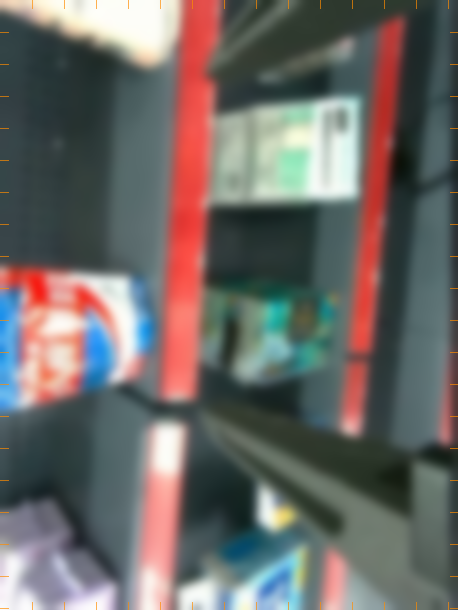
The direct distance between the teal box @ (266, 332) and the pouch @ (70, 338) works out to 12.9 inches.
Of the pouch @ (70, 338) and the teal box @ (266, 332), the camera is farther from the teal box.
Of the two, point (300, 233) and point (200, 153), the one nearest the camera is point (200, 153).
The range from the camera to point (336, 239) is 31.5 inches.
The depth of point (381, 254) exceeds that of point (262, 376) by 14.9 inches.
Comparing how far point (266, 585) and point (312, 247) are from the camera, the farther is point (266, 585).
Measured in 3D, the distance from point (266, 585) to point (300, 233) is 30.8 inches.
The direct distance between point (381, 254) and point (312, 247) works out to 13.8 inches.
